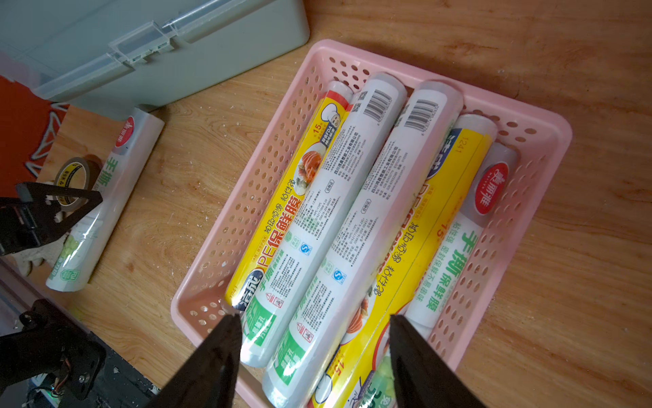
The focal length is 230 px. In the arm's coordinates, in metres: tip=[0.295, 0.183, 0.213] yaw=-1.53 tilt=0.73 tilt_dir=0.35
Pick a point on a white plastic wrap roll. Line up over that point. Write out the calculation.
White plastic wrap roll: at (363, 241)
Where the gripper would land: (354, 291)
Offset right in the picture: about 0.010 m
Offset up in the picture: about 0.040 m
Picture right, in the arm's axes = (cos(yaw), sin(yaw)) = (cos(-1.53), sin(-1.53)) = (0.041, -0.999)
Picture up, in the arm's axes = (-sin(yaw), cos(yaw)) = (0.999, 0.041)
Move = offset right * picture right + offset up * picture up = 0.010 * (0.041, -0.999) + 0.040 * (0.999, 0.041) = (0.040, -0.008) m
Goal = tip + move = (0.295, 0.183) + (0.040, -0.008) = (0.335, 0.175) m
Length of the move = sqrt(0.040^2 + (-0.008)^2) = 0.041 m
Lined up before moving (within 0.02 m)? 0.041 >= 0.02, so no
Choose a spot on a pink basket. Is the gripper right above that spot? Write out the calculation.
Pink basket: at (535, 129)
Where the gripper would land: (354, 291)
Offset right in the picture: about 0.160 m
Offset up in the picture: about 0.130 m
Picture right, in the arm's axes = (cos(yaw), sin(yaw)) = (cos(-1.53), sin(-1.53)) = (0.041, -0.999)
Picture up, in the arm's axes = (-sin(yaw), cos(yaw)) = (0.999, 0.041)
Move = offset right * picture right + offset up * picture up = 0.160 * (0.041, -0.999) + 0.130 * (0.999, 0.041) = (0.136, -0.155) m
Goal = tip + move = (0.295, 0.183) + (0.136, -0.155) = (0.431, 0.028) m
Length of the move = sqrt(0.136^2 + (-0.155)^2) = 0.206 m
Lined up (within 0.02 m)? 0.206 >= 0.02, so no
